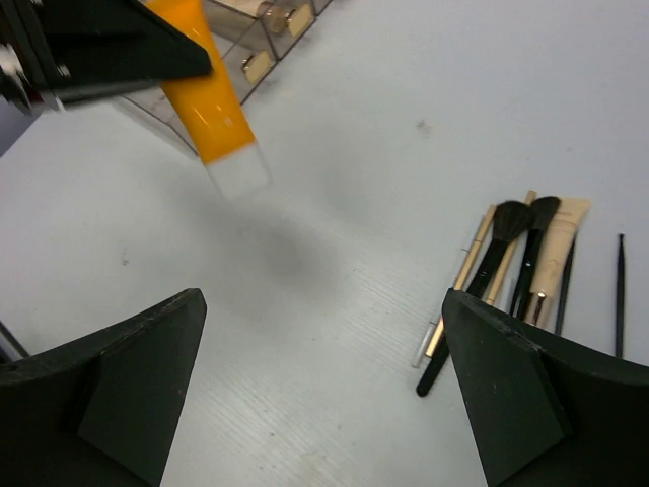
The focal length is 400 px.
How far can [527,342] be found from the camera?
9.0 cm

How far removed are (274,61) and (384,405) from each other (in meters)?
0.40

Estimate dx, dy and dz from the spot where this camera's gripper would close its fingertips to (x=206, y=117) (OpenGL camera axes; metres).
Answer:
(-0.063, 0.089, -0.069)

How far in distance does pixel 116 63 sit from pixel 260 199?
0.811 ft

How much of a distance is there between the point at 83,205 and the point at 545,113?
525 mm

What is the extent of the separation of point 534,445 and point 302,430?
287 mm

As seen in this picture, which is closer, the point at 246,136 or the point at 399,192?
the point at 246,136

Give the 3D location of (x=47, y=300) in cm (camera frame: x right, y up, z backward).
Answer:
(-30.6, -6.6, -44.2)

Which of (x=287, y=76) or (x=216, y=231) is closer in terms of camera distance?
(x=216, y=231)

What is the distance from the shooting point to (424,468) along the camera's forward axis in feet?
1.01

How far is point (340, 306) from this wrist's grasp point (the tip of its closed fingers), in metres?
0.22

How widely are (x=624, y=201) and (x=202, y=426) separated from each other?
425mm

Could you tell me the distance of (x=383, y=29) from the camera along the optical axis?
0.48m

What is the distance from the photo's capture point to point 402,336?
1.143 feet

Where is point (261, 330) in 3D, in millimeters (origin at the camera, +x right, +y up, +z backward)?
(-56, -83, -377)

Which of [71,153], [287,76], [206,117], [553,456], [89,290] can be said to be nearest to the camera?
[553,456]

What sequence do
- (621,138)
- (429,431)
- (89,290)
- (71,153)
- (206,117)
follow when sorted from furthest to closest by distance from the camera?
1. (71,153)
2. (89,290)
3. (621,138)
4. (429,431)
5. (206,117)

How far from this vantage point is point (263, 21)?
0.43 m

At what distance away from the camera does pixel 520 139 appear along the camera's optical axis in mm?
389

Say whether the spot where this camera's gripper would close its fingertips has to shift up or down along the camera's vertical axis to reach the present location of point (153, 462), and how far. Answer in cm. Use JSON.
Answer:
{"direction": "down", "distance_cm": 3.9}

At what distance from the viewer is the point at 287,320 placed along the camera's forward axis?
37.6cm

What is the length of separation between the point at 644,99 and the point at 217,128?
1.325 feet

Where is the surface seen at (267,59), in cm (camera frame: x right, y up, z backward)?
(-6.2, 21.2, -46.2)

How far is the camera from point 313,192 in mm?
418

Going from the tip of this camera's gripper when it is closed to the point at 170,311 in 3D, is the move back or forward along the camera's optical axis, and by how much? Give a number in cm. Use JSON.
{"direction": "back", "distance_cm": 3.0}

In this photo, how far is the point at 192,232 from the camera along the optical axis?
0.43 meters

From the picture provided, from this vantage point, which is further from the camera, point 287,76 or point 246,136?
point 287,76
